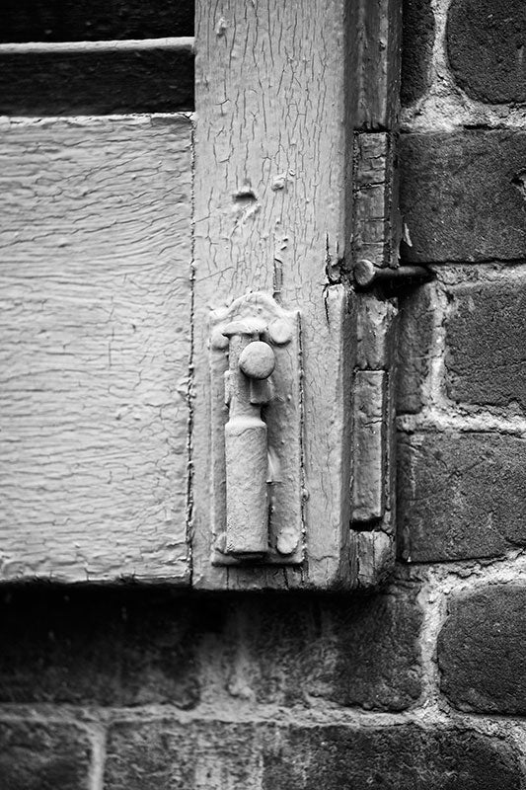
Across, is the latch bolt bigger than 0.046 metres? (yes/no)
=> No.
Estimate the metal latch hardware's real width, not how big it looks in the image. Roughly is fine.
=> Approximately 0.04 metres.
Give me a length estimate for the latch bolt. Roughly is fine.
=> Looks like 0.11 metres.
